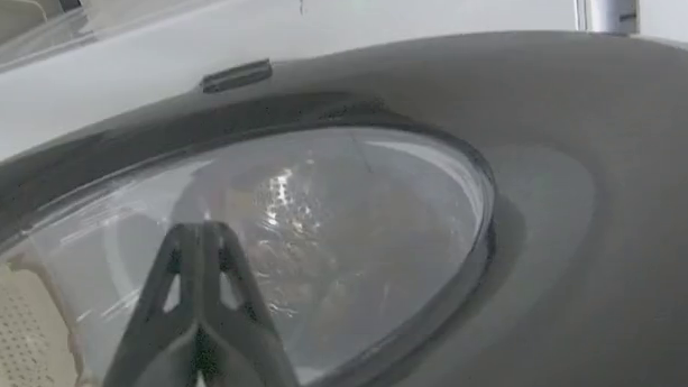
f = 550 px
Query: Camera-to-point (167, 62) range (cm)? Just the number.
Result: 55.3
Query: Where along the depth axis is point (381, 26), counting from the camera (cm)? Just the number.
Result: 56.2
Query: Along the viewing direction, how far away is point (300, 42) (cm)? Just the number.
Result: 56.4
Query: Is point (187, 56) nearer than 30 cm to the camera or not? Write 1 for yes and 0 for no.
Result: 0
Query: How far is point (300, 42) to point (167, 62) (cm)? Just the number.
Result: 13.8
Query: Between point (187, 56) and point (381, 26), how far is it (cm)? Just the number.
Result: 19.5
